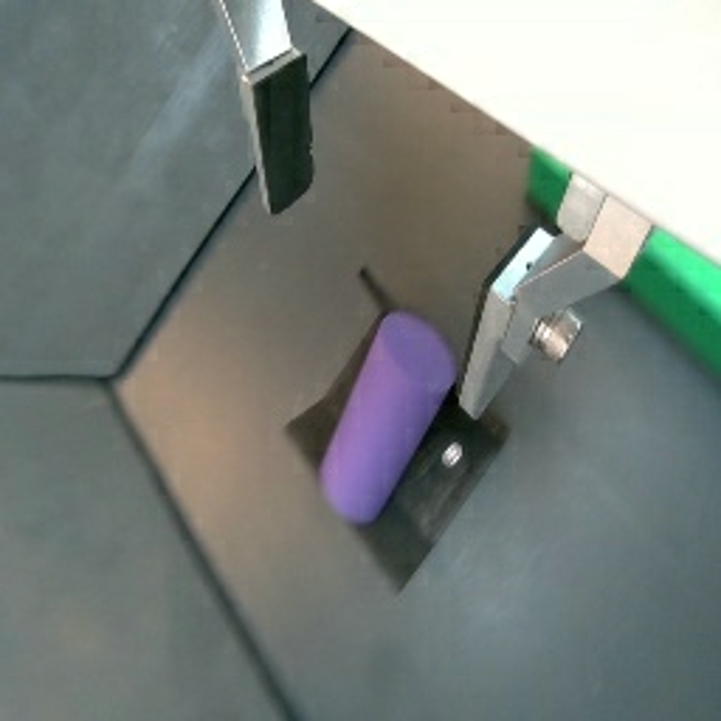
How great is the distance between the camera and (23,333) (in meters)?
0.391

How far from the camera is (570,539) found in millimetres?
295

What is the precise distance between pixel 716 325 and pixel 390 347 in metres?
0.193

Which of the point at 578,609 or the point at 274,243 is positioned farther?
the point at 274,243

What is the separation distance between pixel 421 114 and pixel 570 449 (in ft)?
0.772

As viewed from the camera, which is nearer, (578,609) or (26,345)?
(578,609)

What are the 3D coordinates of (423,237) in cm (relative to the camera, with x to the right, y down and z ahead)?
(5.8, -7.5, 35.8)

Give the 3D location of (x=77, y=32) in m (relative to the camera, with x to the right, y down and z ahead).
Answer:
(-0.221, -0.198, 0.349)

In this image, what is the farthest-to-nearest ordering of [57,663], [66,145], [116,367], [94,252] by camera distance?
1. [116,367]
2. [94,252]
3. [66,145]
4. [57,663]

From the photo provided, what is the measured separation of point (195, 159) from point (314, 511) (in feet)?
0.836

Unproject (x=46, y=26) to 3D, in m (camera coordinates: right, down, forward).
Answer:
(-0.241, -0.197, 0.343)

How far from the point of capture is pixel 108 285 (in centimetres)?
39.9

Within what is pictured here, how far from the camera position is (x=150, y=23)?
0.361 meters

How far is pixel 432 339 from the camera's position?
0.269 metres

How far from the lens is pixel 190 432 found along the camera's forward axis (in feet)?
1.292

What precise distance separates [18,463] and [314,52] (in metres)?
0.371

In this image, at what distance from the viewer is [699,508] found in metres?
0.277

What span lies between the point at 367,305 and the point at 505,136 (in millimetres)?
150

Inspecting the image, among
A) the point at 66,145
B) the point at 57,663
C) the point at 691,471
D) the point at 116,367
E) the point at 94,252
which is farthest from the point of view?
the point at 116,367

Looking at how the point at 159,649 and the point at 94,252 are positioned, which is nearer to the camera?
the point at 159,649

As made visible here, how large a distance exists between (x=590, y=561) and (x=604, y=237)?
255 millimetres

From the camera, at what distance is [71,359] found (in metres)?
0.408

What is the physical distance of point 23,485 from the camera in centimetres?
35.8
